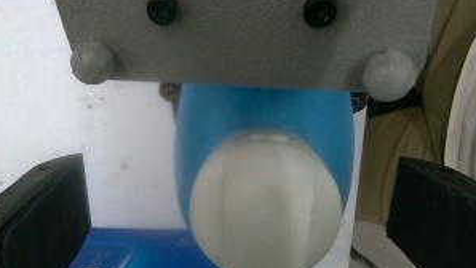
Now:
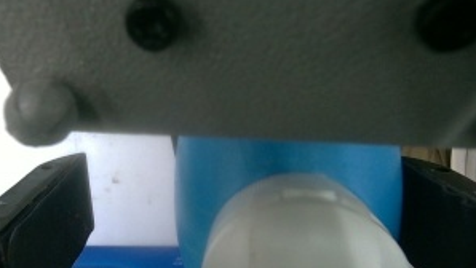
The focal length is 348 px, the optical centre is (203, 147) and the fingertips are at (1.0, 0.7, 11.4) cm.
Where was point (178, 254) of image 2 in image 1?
[181, 236]
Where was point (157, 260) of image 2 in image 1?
[162, 242]
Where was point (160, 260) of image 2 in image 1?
[165, 242]
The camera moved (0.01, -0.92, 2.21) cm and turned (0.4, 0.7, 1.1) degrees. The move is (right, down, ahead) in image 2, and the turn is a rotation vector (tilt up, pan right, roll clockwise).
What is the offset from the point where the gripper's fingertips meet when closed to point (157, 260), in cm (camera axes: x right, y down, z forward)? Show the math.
In image 1: (162, 242)
Lens distortion: small, but there's too little parallax to triangulate reliably
Estimated depth ≈ 35.1 cm
Right of the camera = (x - centre x) × depth / focal length = (157 - 203) × 35.1 / 348 = -4.6 cm
Down from the camera = (y - centre y) × depth / focal length = (260 - 147) × 35.1 / 348 = 11.4 cm
Offset = (right, down, depth) - fingertips = (-4.6, 11.4, 35.1) - (1.0, 0.7, 11.4) = (-5.6, 10.7, 23.7) cm
Between the fingers? no
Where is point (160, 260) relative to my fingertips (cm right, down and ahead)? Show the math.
In image 1: (165, 242)
Lens distortion: small, but there's too little parallax to triangulate reliably
Estimated depth ≈ 35.1 cm
Right of the camera = (x - centre x) × depth / focal length = (160 - 203) × 35.1 / 348 = -4.3 cm
Down from the camera = (y - centre y) × depth / focal length = (260 - 147) × 35.1 / 348 = 11.4 cm
Offset = (right, down, depth) - fingertips = (-4.3, 11.4, 35.1) - (1.0, 0.7, 11.4) = (-5.3, 10.7, 23.7) cm
Between the fingers? no
